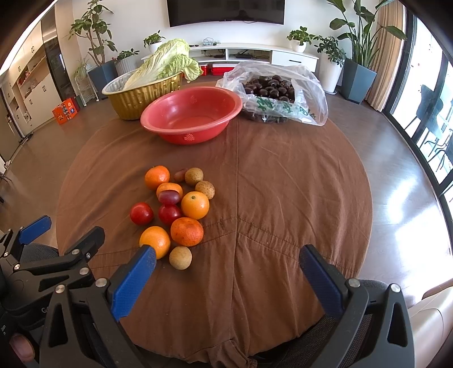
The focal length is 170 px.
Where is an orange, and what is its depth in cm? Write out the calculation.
Location: (186, 231)
Edges: (170, 227), (202, 236)
Size in the image = √((202 − 170)² + (236 − 227)²) = 33 px
True size ≈ 3.8 cm
Depth = focal length × true size / size in the image = 170 × 3.8 / 33 = 19.6 cm
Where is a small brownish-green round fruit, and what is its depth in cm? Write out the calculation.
Location: (194, 175)
Edges: (185, 181), (201, 170)
Size in the image = √((201 − 185)² + (181 − 170)²) = 19 px
True size ≈ 2.7 cm
Depth = focal length × true size / size in the image = 170 × 2.7 / 19 = 24.2 cm
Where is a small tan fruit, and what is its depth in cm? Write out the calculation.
Location: (203, 187)
Edges: (197, 182), (214, 194)
Size in the image = √((214 − 197)² + (194 − 182)²) = 21 px
True size ≈ 2.8 cm
Depth = focal length × true size / size in the image = 170 × 2.8 / 21 = 22.7 cm
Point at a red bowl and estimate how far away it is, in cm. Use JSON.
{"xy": [192, 115], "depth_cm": 36.3}
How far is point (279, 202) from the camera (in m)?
0.234
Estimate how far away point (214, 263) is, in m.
0.188
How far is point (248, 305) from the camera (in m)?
0.161
